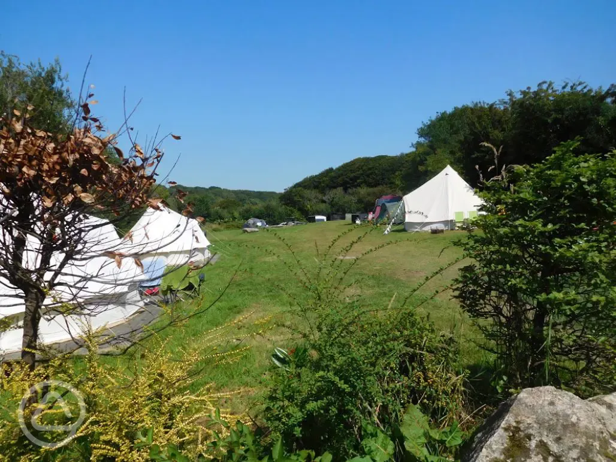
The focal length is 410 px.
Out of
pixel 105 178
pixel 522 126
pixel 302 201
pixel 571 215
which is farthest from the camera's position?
pixel 302 201

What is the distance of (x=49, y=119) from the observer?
2.56 metres

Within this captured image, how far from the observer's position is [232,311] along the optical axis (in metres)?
8.33

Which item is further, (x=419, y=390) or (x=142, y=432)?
(x=419, y=390)

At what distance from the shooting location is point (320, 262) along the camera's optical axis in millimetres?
3801

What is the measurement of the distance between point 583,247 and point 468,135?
101 feet

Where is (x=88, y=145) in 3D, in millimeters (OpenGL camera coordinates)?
(-1240, 484, -2316)

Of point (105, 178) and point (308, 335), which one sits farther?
point (308, 335)

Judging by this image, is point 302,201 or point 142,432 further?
point 302,201

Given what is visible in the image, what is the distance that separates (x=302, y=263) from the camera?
13.1 meters

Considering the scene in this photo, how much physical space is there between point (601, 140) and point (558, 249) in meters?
23.3

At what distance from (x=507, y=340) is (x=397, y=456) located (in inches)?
56.4

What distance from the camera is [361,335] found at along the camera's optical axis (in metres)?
2.90

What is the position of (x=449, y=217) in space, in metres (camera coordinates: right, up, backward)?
(7.64, 0.75, -22.22)

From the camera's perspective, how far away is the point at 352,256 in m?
15.6

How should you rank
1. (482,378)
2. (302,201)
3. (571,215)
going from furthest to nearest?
(302,201), (482,378), (571,215)

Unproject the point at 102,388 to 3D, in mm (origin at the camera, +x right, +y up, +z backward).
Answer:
(-1361, -1045, -2721)

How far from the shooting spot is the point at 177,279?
898cm

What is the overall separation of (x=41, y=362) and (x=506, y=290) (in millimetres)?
3497

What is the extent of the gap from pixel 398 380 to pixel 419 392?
0.42 metres

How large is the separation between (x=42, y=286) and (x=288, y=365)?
5.86 feet

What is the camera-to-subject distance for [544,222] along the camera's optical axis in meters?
3.11

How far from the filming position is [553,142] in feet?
76.9
